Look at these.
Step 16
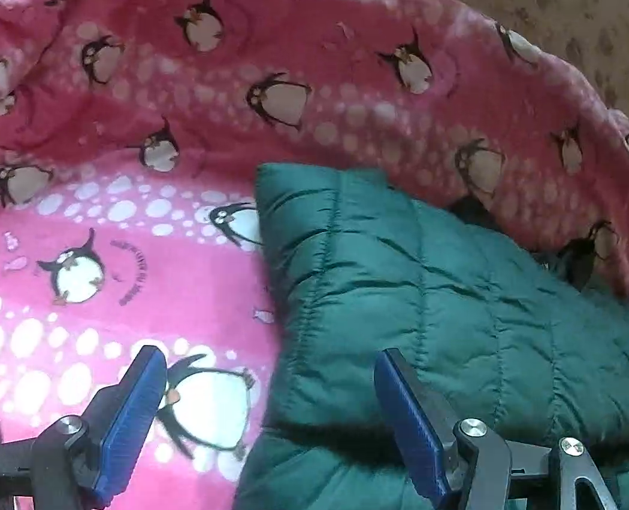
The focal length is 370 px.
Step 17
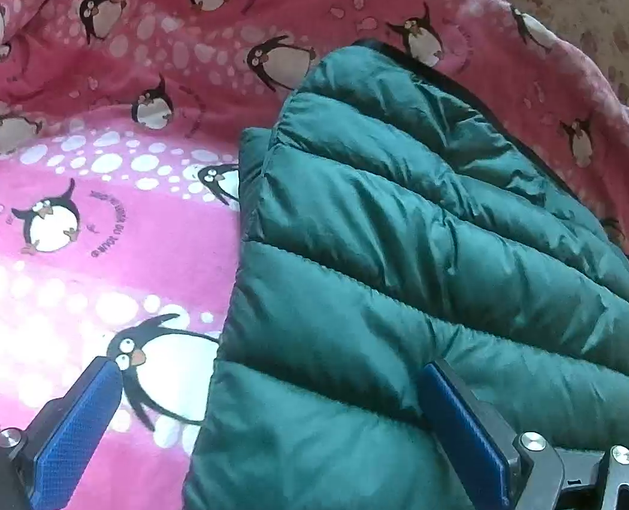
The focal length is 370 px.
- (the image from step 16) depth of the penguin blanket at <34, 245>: 19.0 cm
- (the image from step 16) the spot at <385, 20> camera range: 26.6 cm
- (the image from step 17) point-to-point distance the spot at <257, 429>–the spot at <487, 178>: 15.1 cm
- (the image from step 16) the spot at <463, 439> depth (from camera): 7.2 cm
